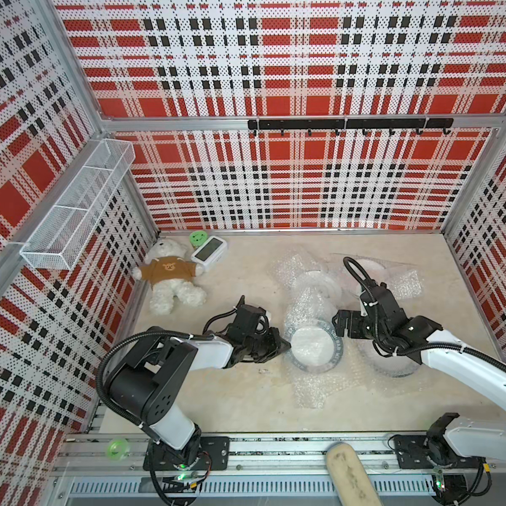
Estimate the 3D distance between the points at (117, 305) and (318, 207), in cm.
80.2
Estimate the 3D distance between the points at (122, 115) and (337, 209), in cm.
79.1
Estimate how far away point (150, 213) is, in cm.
119.3
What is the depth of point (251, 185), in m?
1.126
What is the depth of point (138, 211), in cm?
114.2
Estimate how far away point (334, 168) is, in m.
1.073
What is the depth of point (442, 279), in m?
1.081
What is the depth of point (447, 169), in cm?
106.3
